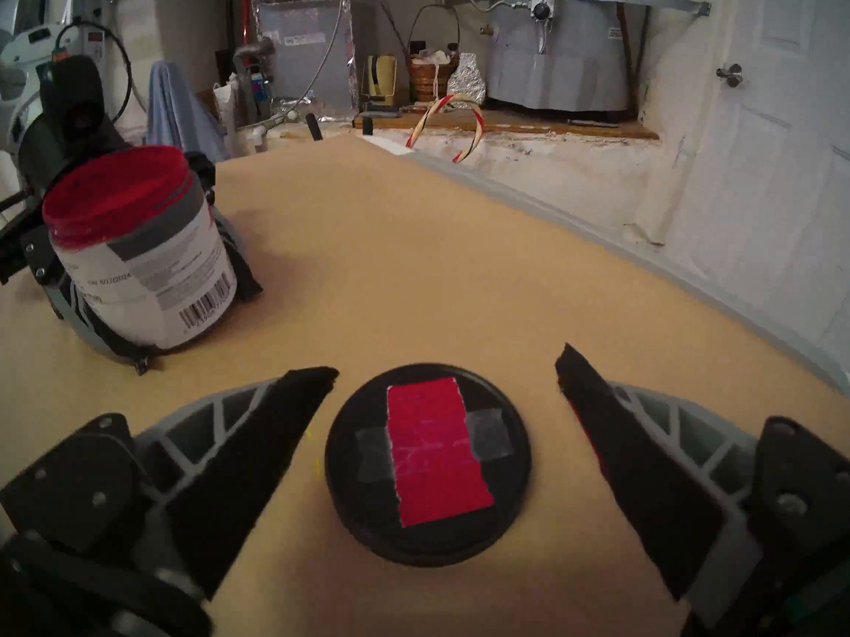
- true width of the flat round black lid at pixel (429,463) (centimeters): 7
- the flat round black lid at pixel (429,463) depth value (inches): 5
